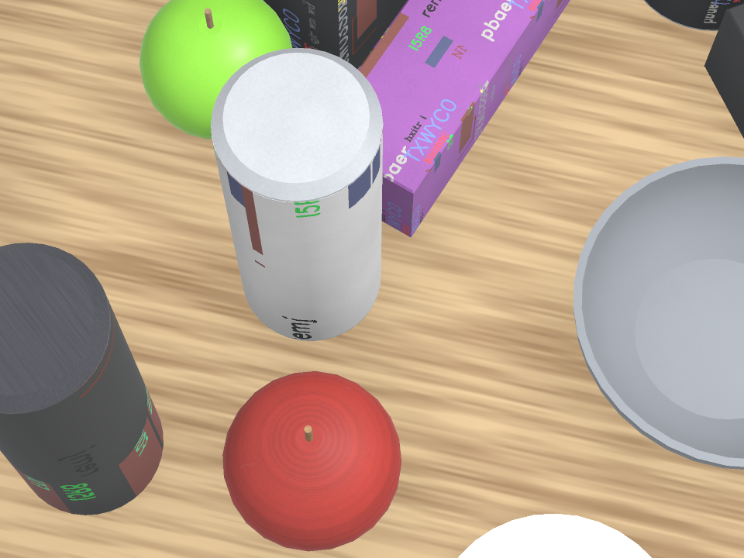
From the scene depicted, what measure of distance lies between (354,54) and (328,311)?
0.386 feet

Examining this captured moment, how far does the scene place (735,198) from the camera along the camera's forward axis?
59.2cm

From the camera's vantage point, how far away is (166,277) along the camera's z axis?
60.2 cm

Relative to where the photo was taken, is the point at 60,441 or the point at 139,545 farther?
the point at 139,545

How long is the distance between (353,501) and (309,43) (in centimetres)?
19.4

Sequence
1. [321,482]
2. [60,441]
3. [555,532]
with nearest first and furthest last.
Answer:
[60,441], [321,482], [555,532]

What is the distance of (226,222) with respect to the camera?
0.611 metres

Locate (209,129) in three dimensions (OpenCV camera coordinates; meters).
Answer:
(-0.062, -0.057, 0.594)

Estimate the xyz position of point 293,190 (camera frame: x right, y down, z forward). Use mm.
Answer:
(-24, -27, 470)

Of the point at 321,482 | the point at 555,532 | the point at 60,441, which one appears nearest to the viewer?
the point at 60,441

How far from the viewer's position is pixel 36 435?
468mm

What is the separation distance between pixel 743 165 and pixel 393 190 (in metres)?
0.130

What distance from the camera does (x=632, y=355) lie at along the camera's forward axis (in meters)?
0.584

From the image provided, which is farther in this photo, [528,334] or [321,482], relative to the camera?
[528,334]

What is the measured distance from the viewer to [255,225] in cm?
49.8

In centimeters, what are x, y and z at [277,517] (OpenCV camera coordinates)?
(-3.2, 8.0, 52.2)

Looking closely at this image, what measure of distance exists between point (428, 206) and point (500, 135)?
0.045m

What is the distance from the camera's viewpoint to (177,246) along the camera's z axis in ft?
1.992

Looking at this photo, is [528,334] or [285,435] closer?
[285,435]

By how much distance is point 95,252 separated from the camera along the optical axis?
0.606m

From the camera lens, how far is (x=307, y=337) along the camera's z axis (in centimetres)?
58.5

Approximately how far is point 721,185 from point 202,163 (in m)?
0.202

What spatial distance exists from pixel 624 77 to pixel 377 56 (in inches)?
4.32
